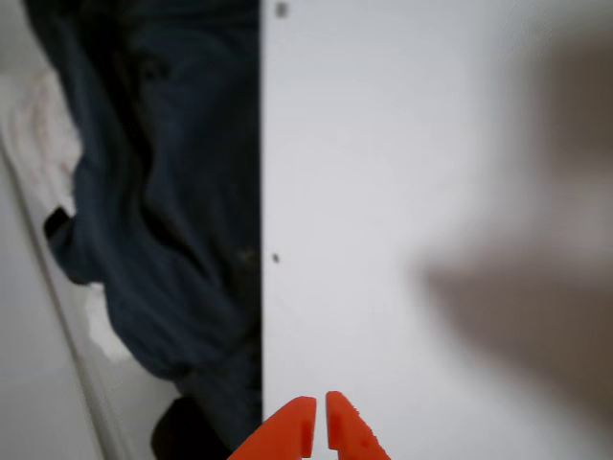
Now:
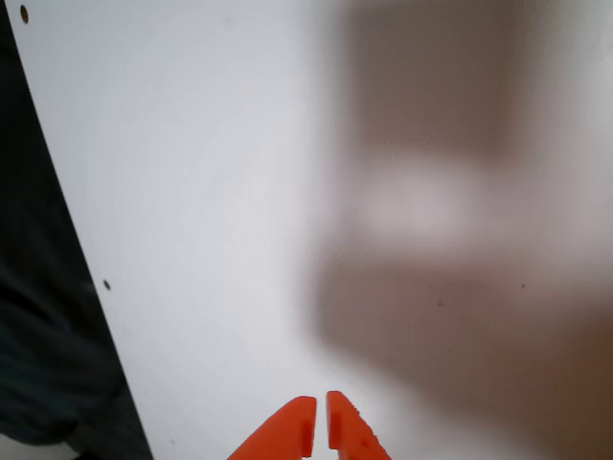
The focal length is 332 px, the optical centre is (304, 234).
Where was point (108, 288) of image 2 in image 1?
[276, 261]
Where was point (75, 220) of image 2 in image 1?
[265, 199]
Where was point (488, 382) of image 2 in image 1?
out of view
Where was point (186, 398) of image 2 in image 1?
[318, 375]
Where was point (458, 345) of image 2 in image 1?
out of view
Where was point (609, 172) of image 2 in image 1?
out of view
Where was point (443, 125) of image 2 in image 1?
out of view
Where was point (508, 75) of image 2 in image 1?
out of view
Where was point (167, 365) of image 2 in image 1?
[309, 341]
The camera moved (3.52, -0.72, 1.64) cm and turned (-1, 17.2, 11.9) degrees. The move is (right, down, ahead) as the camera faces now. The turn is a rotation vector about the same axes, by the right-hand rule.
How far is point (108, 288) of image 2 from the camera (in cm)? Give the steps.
In image 1: (276, 261)
Lens distortion: small
With the camera's turn undone = (276, 261) rotated by (1, -17.2, -11.9) degrees = (177, 273)
Disparity in x = 177 − 108 = 69 px
Pixels from centre = 177 − 304 = -127 px
Depth = (focal length × move right − pixels from centre × move ahead) ÷ disparity = (332 × 3.52 − (-127) × 1.64) ÷ 69 = (1168.64 − (-208.28)) ÷ 69 = 1376.92 ÷ 69 = 20.0 cm
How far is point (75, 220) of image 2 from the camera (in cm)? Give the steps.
In image 1: (265, 199)
Lens distortion: small
With the camera's turn undone = (265, 199) rotated by (1, -17.2, -11.9) degrees = (150, 210)
Disparity in x = 150 − 75 = 75 px
Pixels from centre = 150 − 304 = -154 px
Depth = (focal length × move right − pixels from centre × move ahead) ÷ disparity = (332 × 3.52 − (-154) × 1.64) ÷ 75 = (1168.64 − (-252.56)) ÷ 75 = 1421.2 ÷ 75 = 18.9 cm
